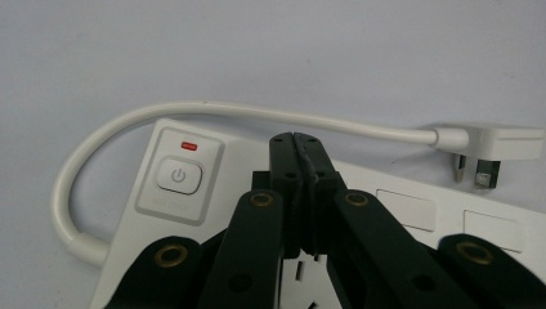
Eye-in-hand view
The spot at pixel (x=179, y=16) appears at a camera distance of 17 cm.
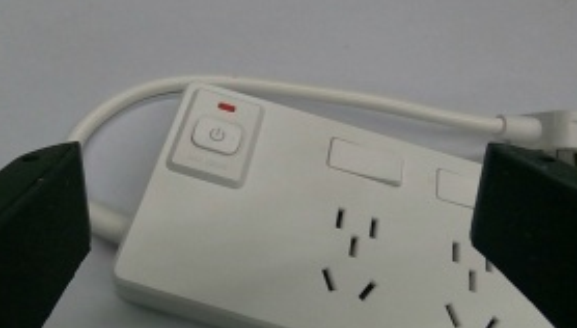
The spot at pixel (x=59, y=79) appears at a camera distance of 20 cm.
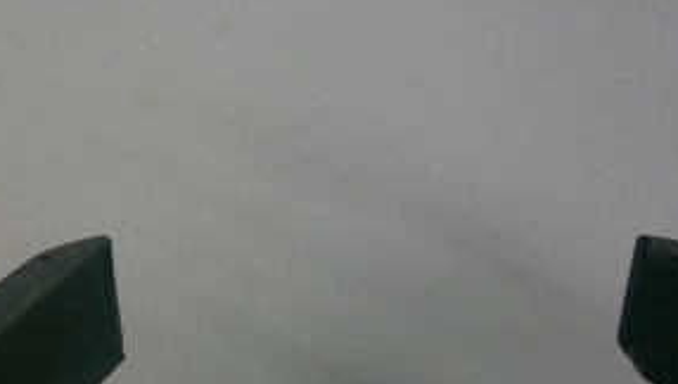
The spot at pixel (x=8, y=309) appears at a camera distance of 6 cm.
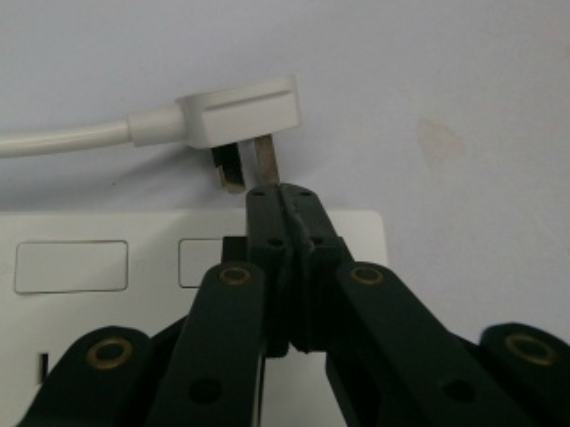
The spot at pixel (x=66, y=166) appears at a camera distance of 13 cm.
